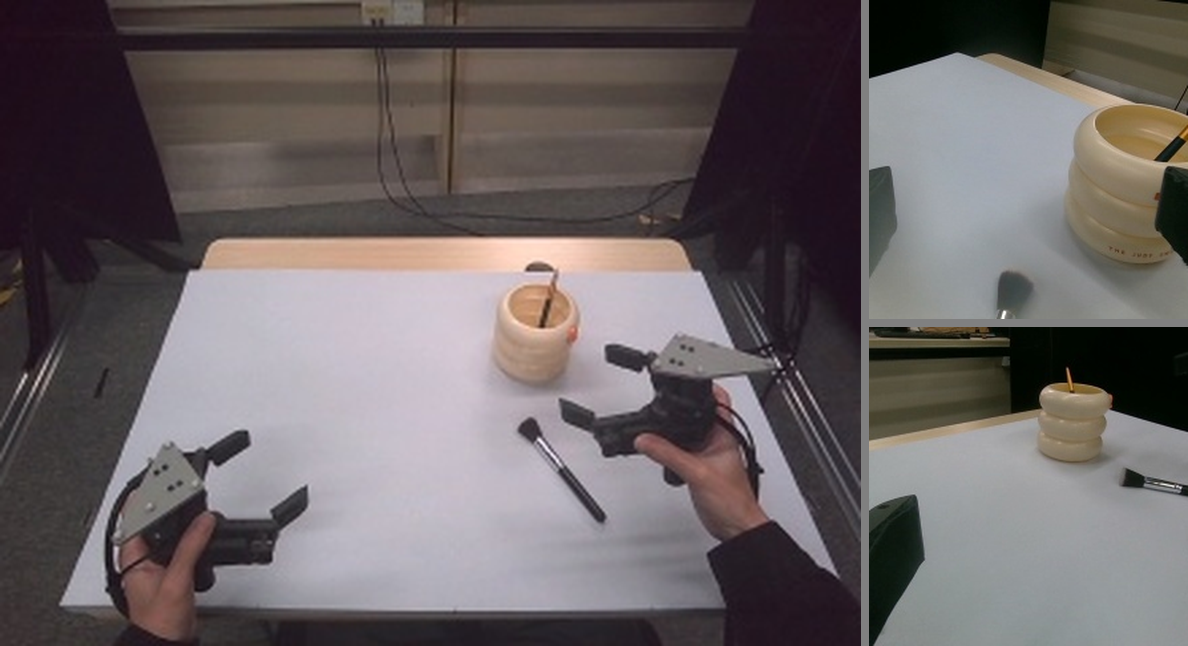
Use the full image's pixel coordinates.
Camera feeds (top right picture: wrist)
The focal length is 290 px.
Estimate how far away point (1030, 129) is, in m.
0.397
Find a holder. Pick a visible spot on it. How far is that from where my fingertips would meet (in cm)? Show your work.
Where the fingertips would meet: at (1022, 175), depth ~ 11.2 cm
Holder: at (1146, 180), depth ~ 18.1 cm
Forward = object depth - fingertip depth = 18.1 - 11.2 = 6.9 cm
Right of the fingertips ~ 8.3 cm
Down from the fingertips ~ 0.7 cm
Distance = sqrt(forward**2 + right**2 + down**2) = sqrt(6.9**2 + 8.3**2 + 0.7**2) = 10.8 cm
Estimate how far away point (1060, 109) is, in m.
0.440
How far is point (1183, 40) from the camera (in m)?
1.263
